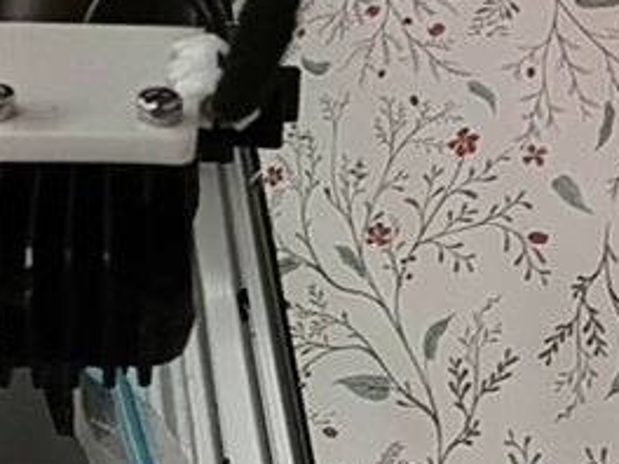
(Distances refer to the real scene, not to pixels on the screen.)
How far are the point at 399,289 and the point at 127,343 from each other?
35.5 centimetres

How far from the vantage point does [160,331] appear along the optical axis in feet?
0.355

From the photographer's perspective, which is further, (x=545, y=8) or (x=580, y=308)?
(x=545, y=8)

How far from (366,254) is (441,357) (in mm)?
82

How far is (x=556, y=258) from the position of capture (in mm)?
421

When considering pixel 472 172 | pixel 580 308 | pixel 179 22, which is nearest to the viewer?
pixel 179 22

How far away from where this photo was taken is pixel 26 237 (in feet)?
0.333

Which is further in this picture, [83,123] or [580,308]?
[580,308]

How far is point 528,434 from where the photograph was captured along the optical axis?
0.383 m

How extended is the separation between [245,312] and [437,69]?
0.202 metres

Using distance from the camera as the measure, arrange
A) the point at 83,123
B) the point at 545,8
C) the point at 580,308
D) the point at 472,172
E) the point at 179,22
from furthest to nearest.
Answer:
the point at 545,8 → the point at 472,172 → the point at 580,308 → the point at 179,22 → the point at 83,123

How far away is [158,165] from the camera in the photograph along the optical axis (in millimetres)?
111

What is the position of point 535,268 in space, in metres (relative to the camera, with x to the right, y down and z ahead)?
(0.123, 0.020, 0.424)

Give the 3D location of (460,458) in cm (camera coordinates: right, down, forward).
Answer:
(7.7, 11.5, 39.2)

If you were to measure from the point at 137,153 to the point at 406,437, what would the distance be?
333 millimetres

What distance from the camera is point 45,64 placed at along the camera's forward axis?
0.120 meters

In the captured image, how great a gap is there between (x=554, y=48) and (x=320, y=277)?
20.8cm

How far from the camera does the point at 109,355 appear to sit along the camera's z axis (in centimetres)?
10.6

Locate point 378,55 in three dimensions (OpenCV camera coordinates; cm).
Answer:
(4.8, -12.2, 54.4)

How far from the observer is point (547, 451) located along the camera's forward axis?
37.5cm

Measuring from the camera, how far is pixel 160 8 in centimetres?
17.9

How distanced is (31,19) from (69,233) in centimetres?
8.8
